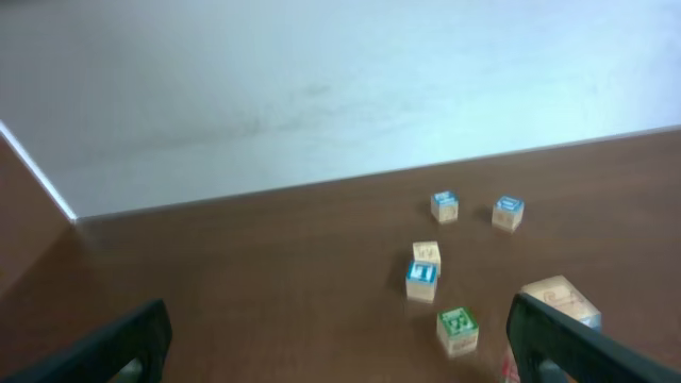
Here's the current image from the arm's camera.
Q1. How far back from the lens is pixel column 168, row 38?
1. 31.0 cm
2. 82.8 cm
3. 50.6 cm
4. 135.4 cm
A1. 3

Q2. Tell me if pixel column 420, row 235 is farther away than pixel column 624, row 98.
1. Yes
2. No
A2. 2

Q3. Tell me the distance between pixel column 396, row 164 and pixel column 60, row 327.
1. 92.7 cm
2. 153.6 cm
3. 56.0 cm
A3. 3

